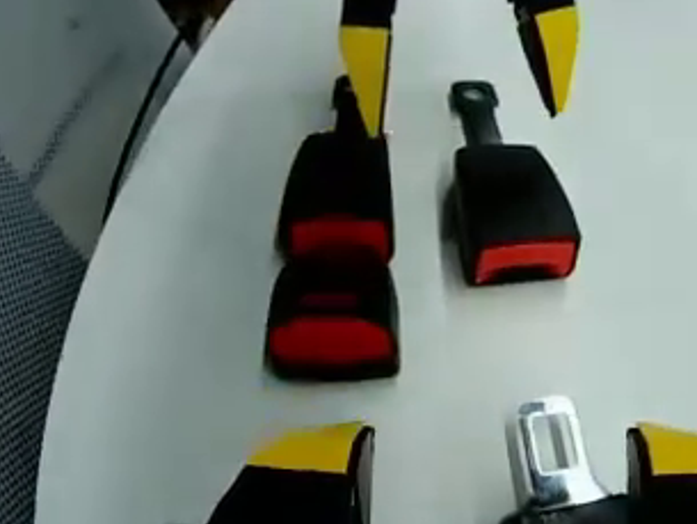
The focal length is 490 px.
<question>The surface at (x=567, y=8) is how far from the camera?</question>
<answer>Close to 166 mm.</answer>
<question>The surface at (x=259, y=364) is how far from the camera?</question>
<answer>Close to 206 mm.</answer>
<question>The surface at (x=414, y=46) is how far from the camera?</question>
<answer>Close to 343 mm.</answer>
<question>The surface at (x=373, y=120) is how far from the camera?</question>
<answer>Close to 201 mm.</answer>
